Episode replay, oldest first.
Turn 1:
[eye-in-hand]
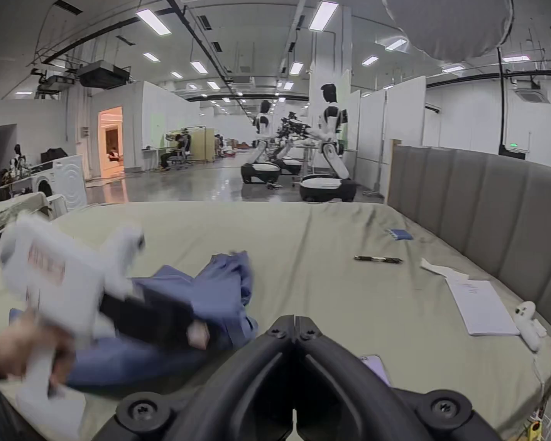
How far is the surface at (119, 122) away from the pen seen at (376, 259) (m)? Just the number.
8.62
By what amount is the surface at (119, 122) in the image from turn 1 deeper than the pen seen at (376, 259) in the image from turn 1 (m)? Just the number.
5.39
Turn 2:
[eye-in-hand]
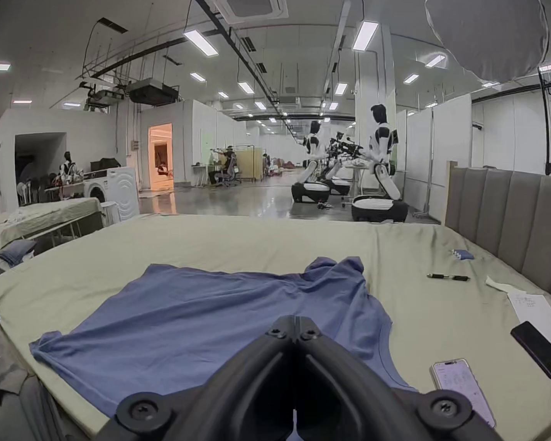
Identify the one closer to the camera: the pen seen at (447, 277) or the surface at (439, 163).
pen seen at (447, 277)
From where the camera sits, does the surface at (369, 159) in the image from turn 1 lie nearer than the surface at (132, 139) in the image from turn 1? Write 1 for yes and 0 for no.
1
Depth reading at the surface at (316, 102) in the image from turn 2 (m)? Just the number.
8.12
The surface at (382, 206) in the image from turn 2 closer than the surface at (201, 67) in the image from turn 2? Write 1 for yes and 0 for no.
1
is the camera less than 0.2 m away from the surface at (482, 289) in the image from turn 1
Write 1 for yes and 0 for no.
0
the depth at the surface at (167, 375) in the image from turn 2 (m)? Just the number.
0.25
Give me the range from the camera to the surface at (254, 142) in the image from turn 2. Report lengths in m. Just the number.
8.37
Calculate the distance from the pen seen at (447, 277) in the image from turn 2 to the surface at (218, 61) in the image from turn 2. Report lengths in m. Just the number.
9.50
